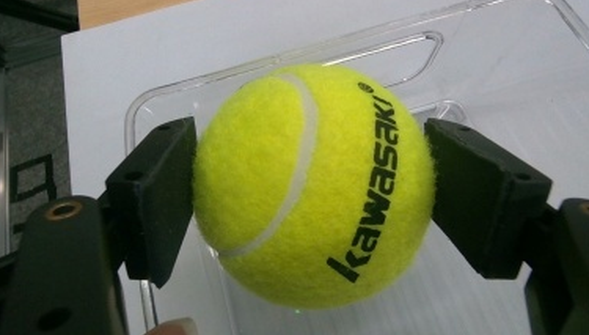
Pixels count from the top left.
What's the 3D distance the yellow tennis ball at (313, 186) to the point at (522, 230)? I need it in centimetres.
4.9
I'd like the distance from the camera to the point at (189, 13). I need it in centimetres.
23.3
please estimate depth for the yellow tennis ball at (313, 186)
I need it in centimetres.
8.1
